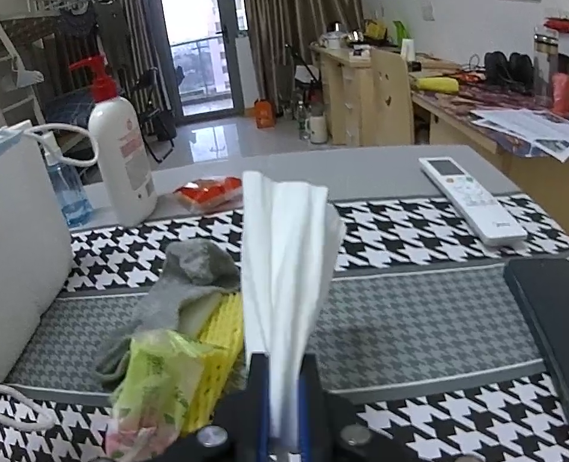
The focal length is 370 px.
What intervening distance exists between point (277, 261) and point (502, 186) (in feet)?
1.272

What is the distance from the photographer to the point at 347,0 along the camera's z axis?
3101 mm

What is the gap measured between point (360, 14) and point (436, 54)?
1.741m

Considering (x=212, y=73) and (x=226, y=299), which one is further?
(x=212, y=73)

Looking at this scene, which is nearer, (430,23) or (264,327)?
(264,327)

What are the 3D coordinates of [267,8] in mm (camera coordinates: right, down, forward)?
(-159, -2200, 3149)

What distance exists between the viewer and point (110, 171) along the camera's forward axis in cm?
36.3

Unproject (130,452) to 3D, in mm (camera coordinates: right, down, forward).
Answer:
(-75, 104, 143)

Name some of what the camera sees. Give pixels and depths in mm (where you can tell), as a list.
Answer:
- white remote (471, 206): 332 mm
- yellow sponge cloth (221, 360): 203 mm
- blue spray bottle (68, 187): 412 mm
- grey sock (185, 287)
- green tissue pack (155, 384): 158 mm
- orange packet (209, 190): 399 mm

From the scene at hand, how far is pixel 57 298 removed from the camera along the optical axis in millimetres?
302

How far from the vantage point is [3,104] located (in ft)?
5.298

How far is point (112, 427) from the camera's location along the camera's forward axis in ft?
0.473

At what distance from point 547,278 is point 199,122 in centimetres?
396.3

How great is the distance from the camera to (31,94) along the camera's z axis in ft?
5.613

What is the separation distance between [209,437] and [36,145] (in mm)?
316

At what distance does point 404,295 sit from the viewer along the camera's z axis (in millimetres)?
263

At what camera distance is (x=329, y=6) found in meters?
3.190

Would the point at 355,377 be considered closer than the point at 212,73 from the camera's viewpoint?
Yes
